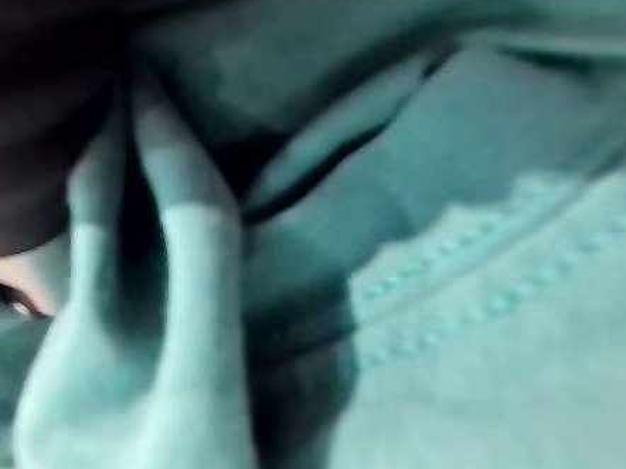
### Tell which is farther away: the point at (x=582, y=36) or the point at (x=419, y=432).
point at (x=582, y=36)

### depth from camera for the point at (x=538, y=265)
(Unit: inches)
4

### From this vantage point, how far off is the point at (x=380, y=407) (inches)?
3

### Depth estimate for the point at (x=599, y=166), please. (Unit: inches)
4

